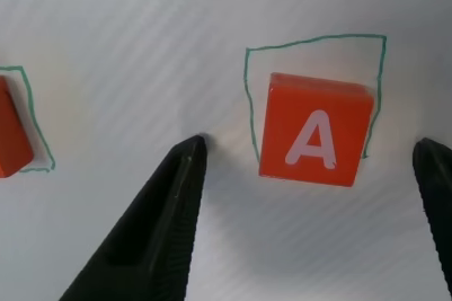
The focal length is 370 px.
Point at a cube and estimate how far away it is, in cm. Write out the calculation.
Location: (312, 130)
Edge pixels: (309, 182), (323, 79)
Apparent span = √((323 - 309)² + (182 - 79)²) = 104 px
Physical span ≈ 3.1 cm
Distance = focal length · physical span / apparent span = 370 · 3.1 / 104 = 11.0 cm
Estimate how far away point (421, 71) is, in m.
0.11
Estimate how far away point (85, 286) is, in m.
0.07
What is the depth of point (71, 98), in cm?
11.7
